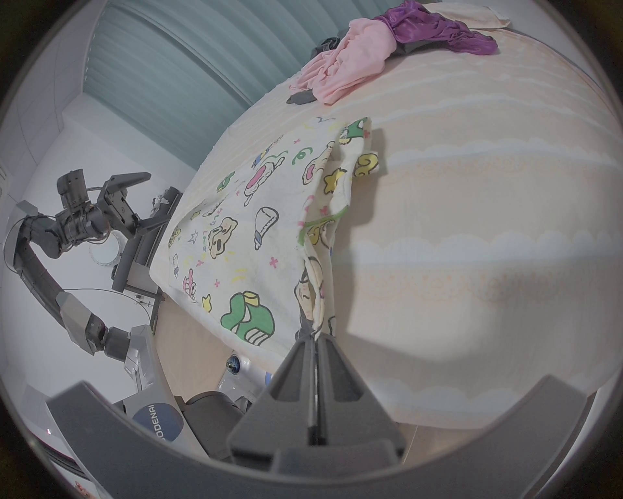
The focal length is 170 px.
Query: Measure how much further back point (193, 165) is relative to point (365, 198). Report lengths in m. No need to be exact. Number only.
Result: 2.00
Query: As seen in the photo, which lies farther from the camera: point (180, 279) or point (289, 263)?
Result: point (180, 279)
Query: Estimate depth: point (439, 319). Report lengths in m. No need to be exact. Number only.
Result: 0.07
